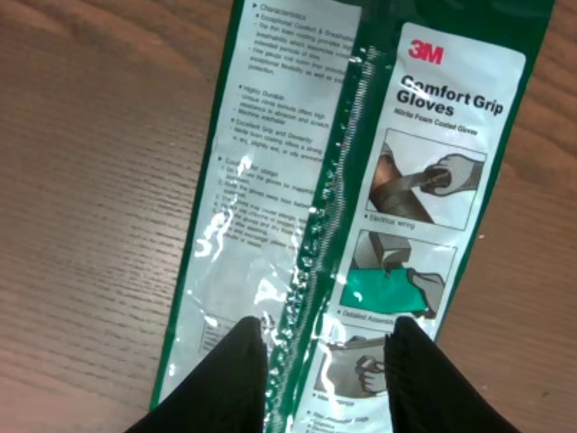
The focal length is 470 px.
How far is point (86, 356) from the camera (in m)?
0.241
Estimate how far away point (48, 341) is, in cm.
23.7
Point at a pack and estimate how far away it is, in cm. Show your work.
Position in the image: (393, 6)
Endpoints: (208, 142), (485, 205)
Span in the image = √((485 − 208)² + (205 − 142)²) = 284 px
Actual span ≈ 13.4 cm
Distance = focal length × actual span / span in the image = 470 × 13.4 / 284 = 22.2 cm
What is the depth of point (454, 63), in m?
0.209
